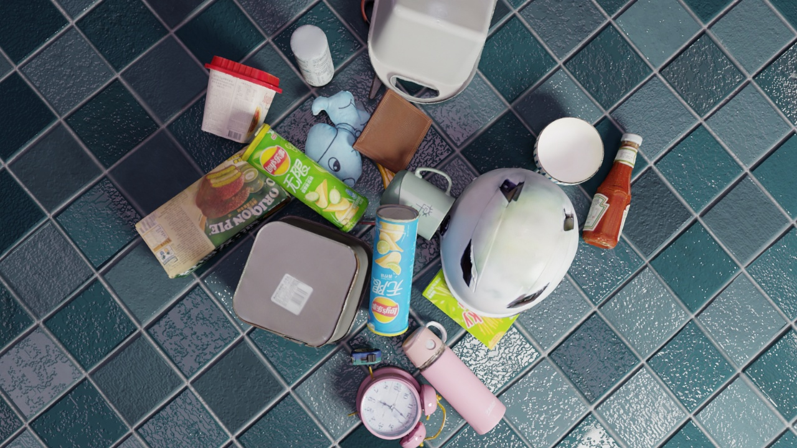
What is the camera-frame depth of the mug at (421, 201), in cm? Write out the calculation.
Opposite edges: (392, 178), (446, 215)
Physical span across the view ≈ 11.0 cm
Span in the image = √((446 - 392)² + (215 - 178)²) = 65 px
Focal length ≈ 570 px
Distance = focal length · physical span / span in the image = 570 · 11.0 / 65 = 96.5 cm
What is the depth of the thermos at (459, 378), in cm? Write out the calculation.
Opposite edges: (415, 330), (494, 427)
Physical span across the view ≈ 21.4 cm
Span in the image = √((494 - 415)² + (427 - 330)²) = 125 px
Distance = focal length · physical span / span in the image = 570 · 21.4 / 125 = 97.6 cm
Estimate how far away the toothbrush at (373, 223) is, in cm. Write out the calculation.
Opposite edges: (360, 222), (438, 227)
Physical span across the view ≈ 13.9 cm
Span in the image = √((438 - 360)² + (227 - 222)²) = 78 px
Distance = focal length · physical span / span in the image = 570 · 13.9 / 78 = 101.6 cm
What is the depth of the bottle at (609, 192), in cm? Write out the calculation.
Opposite edges: (634, 133), (596, 246)
Physical span across the view ≈ 20.9 cm
Span in the image = √((634 - 596)² + (246 - 133)²) = 119 px
Distance = focal length · physical span / span in the image = 570 · 20.9 / 119 = 100.1 cm
